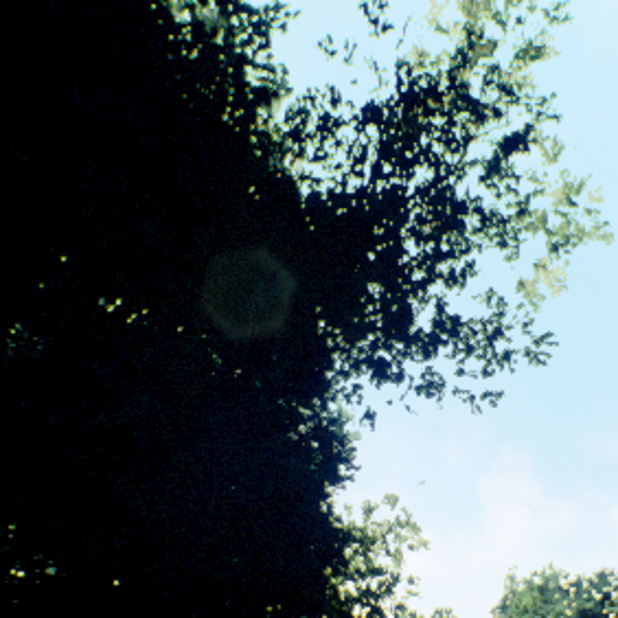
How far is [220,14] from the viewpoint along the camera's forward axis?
24.3 metres

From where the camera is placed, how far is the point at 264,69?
967 inches

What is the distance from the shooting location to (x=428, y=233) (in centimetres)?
2204

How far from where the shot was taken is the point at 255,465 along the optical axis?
32.7 meters

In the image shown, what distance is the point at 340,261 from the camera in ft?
56.8

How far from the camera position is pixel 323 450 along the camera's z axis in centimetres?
3544

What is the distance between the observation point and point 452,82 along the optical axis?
18562 millimetres
